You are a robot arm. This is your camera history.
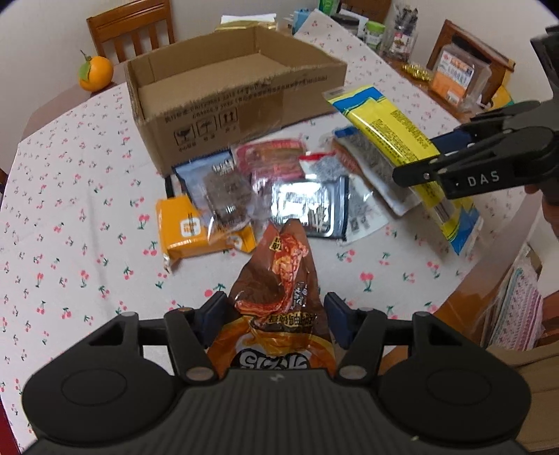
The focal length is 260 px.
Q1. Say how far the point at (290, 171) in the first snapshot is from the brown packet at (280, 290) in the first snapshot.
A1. 0.134m

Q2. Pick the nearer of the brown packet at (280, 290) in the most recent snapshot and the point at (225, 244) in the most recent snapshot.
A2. the brown packet at (280, 290) in the most recent snapshot

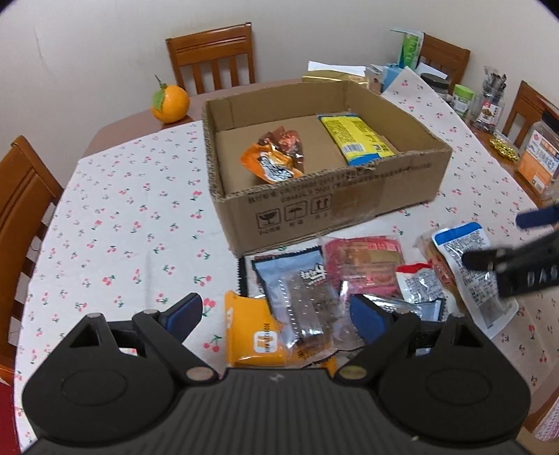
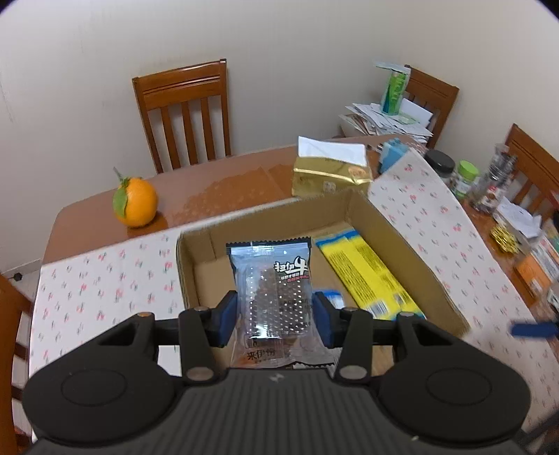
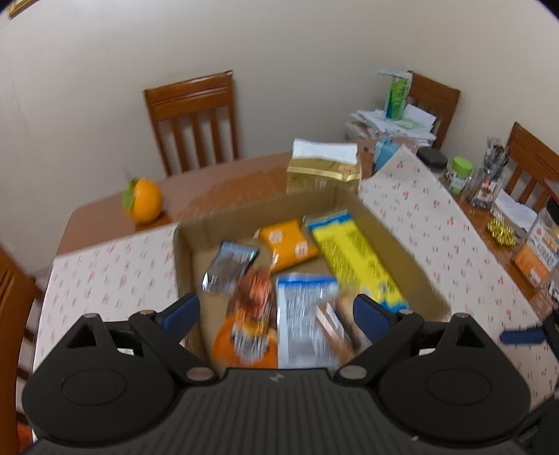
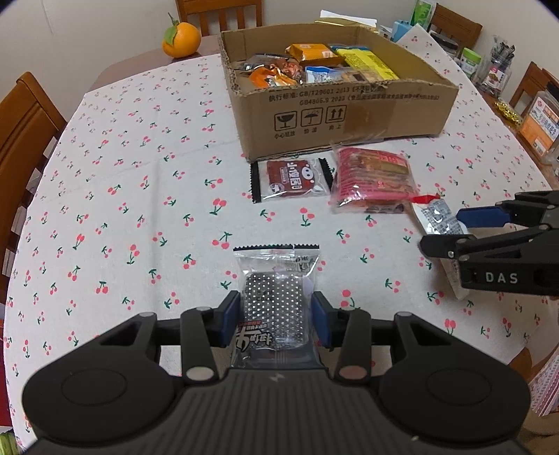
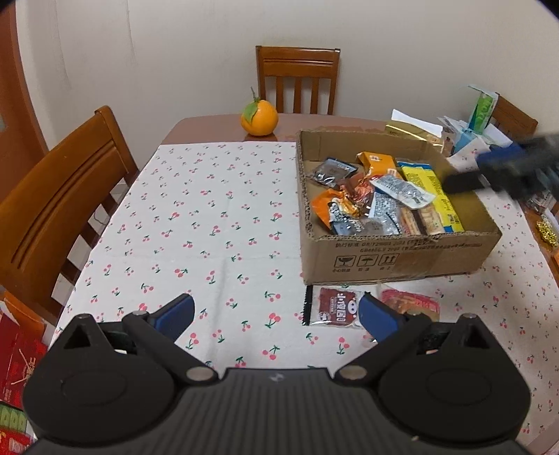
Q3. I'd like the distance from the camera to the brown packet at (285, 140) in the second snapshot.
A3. 0.322m

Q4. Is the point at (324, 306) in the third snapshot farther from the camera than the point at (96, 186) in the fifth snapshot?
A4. no

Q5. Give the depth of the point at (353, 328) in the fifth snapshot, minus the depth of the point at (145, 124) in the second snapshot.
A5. -0.398m

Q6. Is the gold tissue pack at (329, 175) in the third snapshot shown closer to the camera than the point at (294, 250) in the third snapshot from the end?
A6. no

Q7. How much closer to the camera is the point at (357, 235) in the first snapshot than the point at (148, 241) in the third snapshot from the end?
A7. 0.175m

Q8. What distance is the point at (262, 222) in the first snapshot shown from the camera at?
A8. 0.224m

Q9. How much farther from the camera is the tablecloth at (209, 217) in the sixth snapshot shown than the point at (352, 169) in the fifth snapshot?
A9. 0.147m

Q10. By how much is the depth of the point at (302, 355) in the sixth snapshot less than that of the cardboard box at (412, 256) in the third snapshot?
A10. 0.044m

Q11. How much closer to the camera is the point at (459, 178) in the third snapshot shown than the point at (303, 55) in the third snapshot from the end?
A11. 0.549m

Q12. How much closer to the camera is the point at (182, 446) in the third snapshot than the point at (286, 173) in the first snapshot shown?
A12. 0.204m

